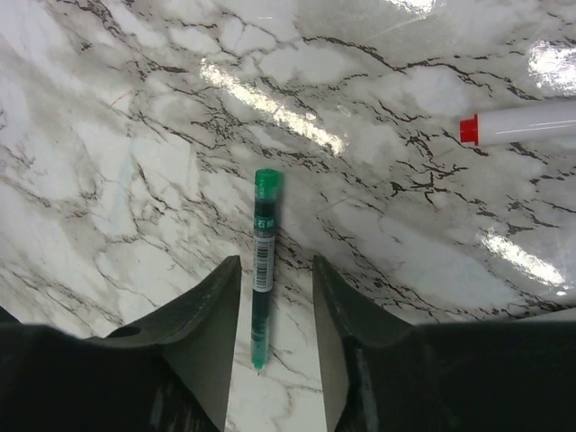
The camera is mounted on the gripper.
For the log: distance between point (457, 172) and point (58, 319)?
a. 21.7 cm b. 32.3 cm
b
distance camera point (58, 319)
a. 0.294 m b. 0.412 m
a
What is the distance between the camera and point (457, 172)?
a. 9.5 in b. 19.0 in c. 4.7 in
c
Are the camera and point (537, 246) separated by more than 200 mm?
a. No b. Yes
a
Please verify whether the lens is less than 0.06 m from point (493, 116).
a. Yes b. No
b
